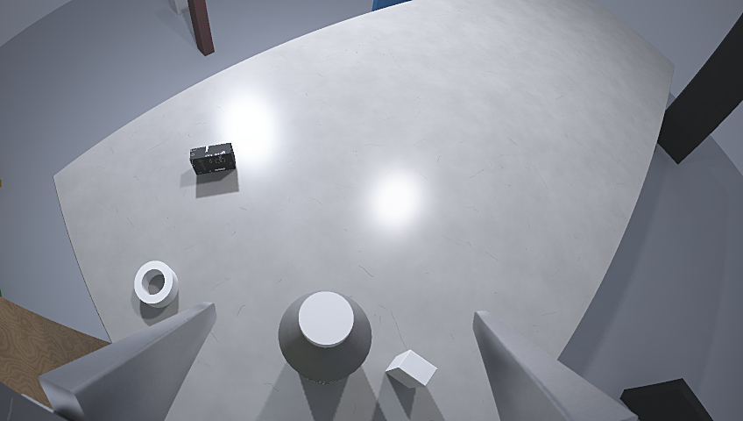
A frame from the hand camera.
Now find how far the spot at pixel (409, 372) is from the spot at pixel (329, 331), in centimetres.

15.6

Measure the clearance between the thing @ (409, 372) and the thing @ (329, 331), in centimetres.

3.6

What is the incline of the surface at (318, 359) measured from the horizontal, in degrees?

63

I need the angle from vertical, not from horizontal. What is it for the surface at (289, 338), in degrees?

27

